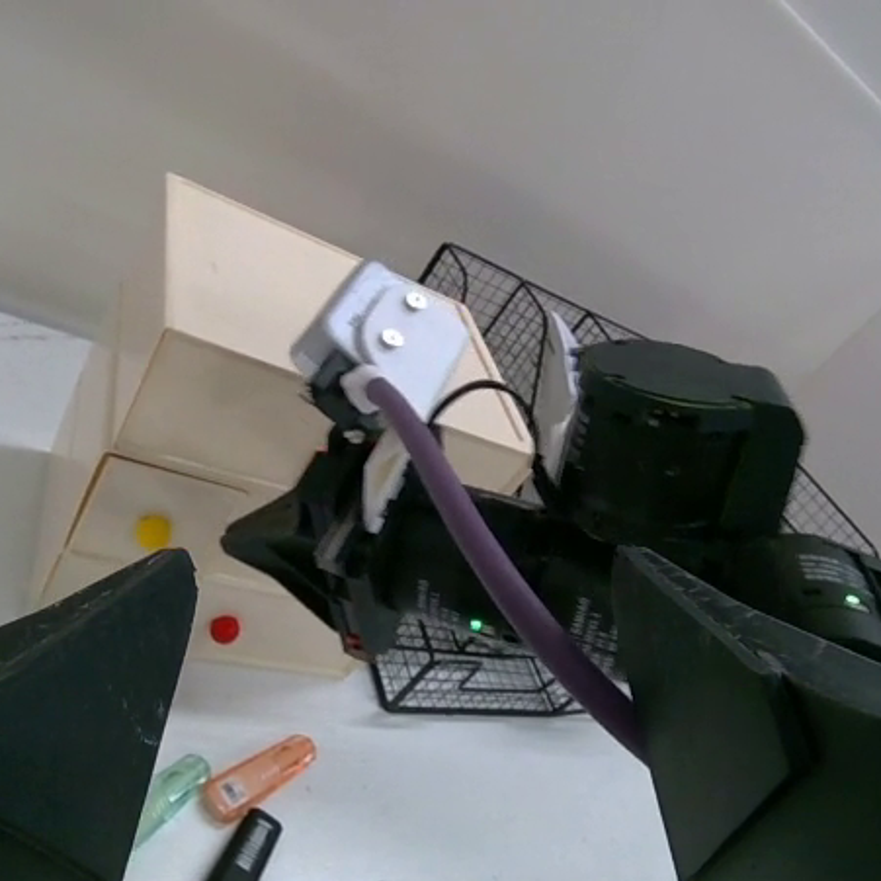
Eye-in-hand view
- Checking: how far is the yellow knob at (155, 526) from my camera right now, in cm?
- Roughly 41.2 centimeters
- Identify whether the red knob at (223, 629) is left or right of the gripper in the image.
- Left
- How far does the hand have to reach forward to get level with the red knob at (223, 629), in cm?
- Roughly 15.4 centimeters
